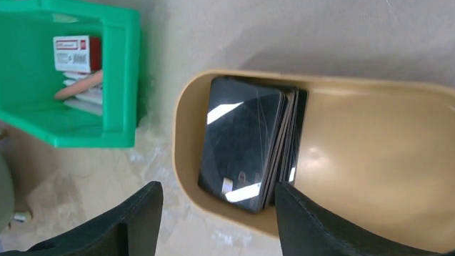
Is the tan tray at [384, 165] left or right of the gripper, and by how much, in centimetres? right by 9.9 cm
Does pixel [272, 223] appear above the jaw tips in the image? no
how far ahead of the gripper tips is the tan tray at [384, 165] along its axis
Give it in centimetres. 3.0 cm
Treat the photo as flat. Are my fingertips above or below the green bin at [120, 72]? below
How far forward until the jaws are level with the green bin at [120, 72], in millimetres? 140 mm
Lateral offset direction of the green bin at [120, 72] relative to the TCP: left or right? left
